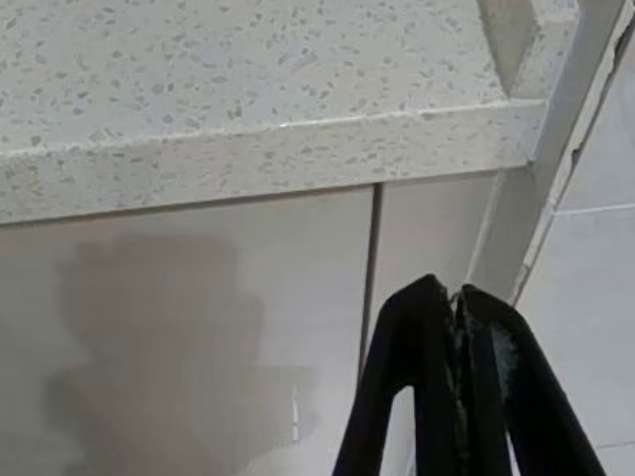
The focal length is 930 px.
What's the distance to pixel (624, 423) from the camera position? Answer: Approximately 0.56 meters.
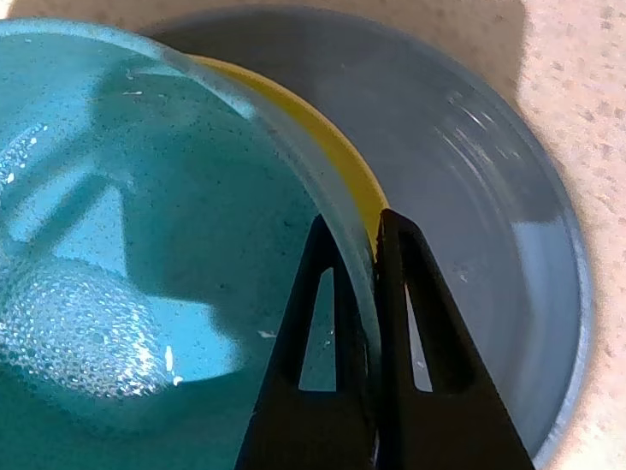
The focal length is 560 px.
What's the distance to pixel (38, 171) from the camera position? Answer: Approximately 0.16 meters.
